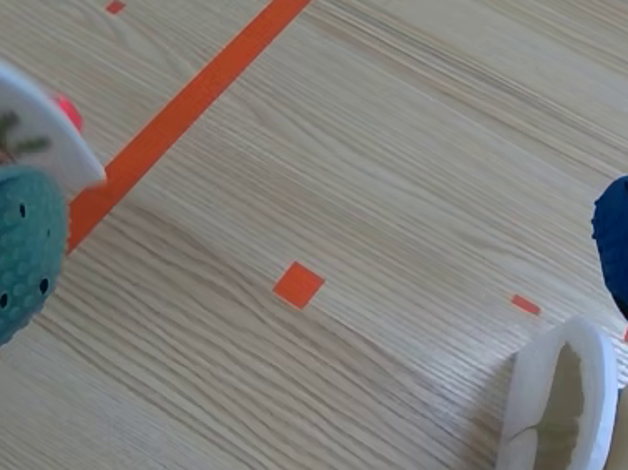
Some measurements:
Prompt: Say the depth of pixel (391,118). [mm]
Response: ~387 mm

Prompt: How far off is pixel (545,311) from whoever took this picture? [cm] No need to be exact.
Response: ~34 cm

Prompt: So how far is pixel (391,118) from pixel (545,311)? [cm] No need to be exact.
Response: ~14 cm

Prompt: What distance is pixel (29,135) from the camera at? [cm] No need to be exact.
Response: ~26 cm

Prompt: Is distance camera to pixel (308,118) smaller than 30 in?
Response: yes

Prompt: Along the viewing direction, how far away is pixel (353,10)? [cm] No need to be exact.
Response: ~42 cm

